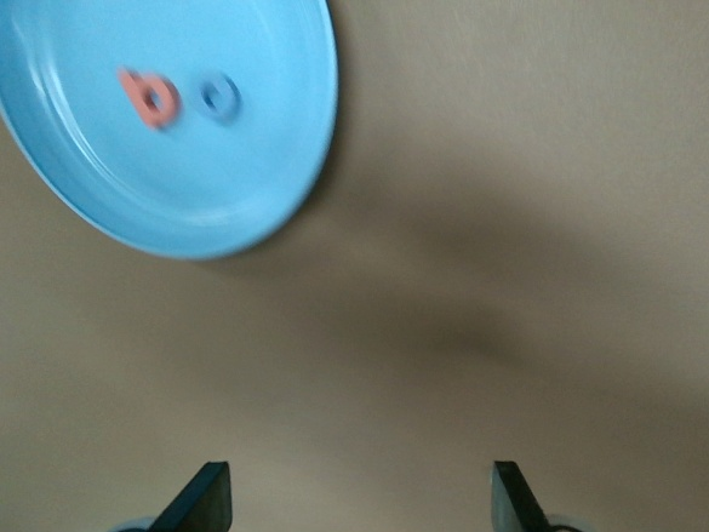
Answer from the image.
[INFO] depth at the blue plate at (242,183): 269 millimetres
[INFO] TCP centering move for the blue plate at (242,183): 75 millimetres left, then 117 millimetres up
